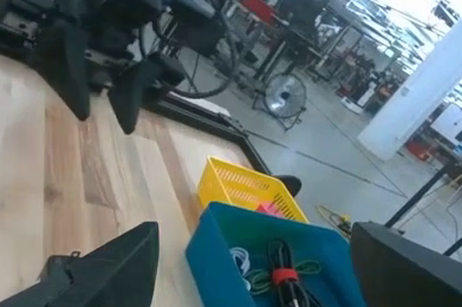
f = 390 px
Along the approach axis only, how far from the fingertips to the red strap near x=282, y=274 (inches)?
11.4 inches
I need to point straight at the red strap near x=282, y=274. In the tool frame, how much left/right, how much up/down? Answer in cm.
Right: 6.3 centimeters / down: 22.1 centimeters
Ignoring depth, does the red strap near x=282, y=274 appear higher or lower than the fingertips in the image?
Lower
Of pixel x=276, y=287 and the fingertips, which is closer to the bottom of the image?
Pixel x=276, y=287
